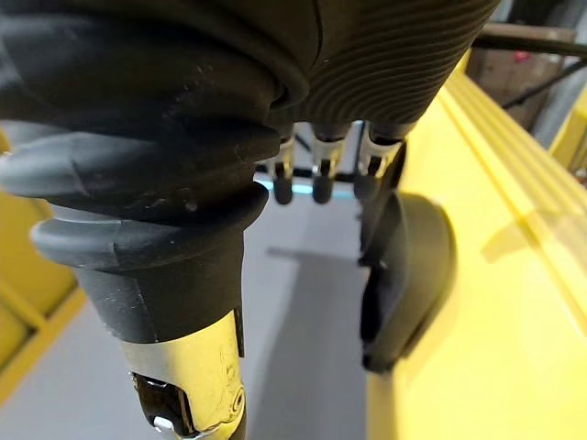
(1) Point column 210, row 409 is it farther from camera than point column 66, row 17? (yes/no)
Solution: yes
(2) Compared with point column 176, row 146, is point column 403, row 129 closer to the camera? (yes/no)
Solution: no
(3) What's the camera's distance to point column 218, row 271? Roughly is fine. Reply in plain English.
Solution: It's about 69 millimetres away.
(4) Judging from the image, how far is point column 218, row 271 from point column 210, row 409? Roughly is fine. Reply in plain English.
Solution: They're about 48 millimetres apart.
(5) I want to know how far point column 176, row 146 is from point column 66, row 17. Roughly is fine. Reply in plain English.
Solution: ~20 millimetres
